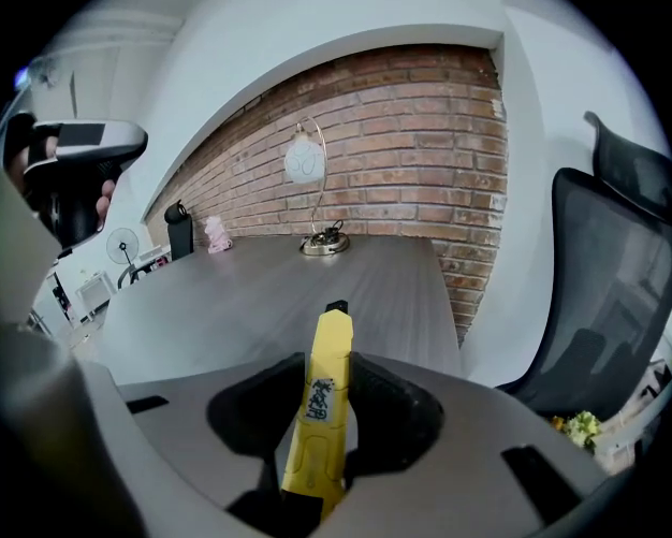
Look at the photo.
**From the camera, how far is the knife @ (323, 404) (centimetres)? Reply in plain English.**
The knife @ (323, 404) is at a depth of 8.3 centimetres.

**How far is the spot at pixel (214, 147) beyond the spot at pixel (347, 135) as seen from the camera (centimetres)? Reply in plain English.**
Measured from the camera, the spot at pixel (214, 147) sits behind the spot at pixel (347, 135) by 23.4 centimetres.

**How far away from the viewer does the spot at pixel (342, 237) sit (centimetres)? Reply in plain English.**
The distance between the lens and the spot at pixel (342, 237) is 51.0 centimetres.

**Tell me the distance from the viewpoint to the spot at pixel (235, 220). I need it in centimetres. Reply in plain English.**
Seen from the camera, the spot at pixel (235, 220) lies at a depth of 88.6 centimetres.

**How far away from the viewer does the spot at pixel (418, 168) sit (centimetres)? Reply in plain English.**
The camera depth at the spot at pixel (418, 168) is 44.3 centimetres.

